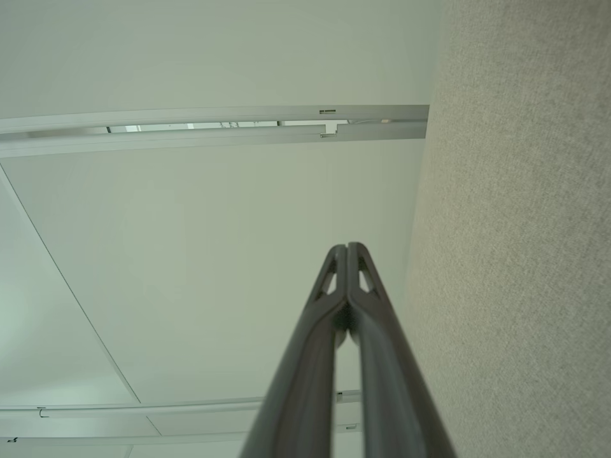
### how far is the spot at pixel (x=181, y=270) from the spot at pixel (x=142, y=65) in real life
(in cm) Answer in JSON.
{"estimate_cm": 44.6}

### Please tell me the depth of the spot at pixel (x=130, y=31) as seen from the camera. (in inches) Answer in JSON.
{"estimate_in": 22.0}

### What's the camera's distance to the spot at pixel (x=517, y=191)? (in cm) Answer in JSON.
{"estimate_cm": 19.1}

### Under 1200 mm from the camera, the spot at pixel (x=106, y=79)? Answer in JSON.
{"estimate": true}

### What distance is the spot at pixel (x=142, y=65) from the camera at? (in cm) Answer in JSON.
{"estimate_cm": 58.2}

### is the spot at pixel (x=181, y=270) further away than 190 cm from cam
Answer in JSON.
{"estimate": false}

